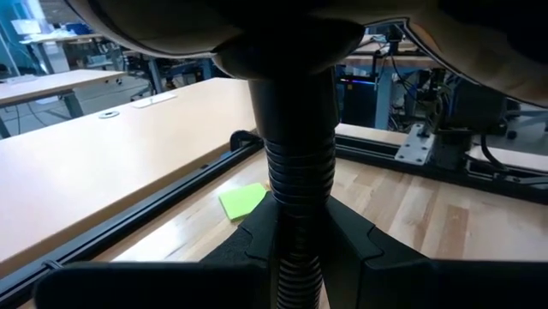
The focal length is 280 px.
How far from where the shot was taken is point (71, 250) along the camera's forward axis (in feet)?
1.23

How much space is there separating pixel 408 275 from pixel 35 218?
632 mm

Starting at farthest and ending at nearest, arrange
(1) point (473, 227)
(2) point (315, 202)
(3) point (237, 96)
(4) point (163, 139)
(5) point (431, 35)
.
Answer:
(3) point (237, 96)
(4) point (163, 139)
(1) point (473, 227)
(2) point (315, 202)
(5) point (431, 35)

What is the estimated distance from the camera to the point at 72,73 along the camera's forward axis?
213.9 cm

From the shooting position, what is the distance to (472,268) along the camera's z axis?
1.38 inches

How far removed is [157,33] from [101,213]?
0.54 metres

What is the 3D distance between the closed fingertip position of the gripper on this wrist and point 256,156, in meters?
0.49

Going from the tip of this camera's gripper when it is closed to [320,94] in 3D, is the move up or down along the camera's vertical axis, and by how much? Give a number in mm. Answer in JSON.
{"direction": "up", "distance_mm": 36}

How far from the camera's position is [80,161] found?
0.69m

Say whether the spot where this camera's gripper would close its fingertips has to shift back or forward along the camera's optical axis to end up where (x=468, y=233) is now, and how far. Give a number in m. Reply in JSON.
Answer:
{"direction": "forward", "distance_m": 0.249}

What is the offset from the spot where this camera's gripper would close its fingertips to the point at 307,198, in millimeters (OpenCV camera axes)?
(0, -6, -22)

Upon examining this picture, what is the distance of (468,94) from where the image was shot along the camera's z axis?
1.283 feet

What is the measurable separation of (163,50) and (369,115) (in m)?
2.23

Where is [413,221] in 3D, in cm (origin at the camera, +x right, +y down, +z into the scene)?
(19.2, 9.0, 38.7)

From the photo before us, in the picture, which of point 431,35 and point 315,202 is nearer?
point 431,35

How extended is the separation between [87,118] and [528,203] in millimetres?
1254

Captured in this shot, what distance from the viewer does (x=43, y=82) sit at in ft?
6.18

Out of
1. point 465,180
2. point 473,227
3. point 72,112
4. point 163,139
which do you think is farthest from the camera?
point 72,112

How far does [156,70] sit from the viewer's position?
315.8 cm

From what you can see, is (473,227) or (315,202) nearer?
(315,202)

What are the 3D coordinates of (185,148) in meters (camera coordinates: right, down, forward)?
(-0.231, -0.020, 0.704)

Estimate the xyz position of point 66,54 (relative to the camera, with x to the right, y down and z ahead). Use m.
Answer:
(-2.767, -1.348, 3.616)

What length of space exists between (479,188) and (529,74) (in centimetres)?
45.5

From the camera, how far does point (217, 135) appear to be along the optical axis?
0.77m

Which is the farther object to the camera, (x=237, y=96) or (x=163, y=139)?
(x=237, y=96)

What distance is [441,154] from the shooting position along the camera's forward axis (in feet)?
1.52

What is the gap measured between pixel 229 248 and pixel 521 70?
81 millimetres
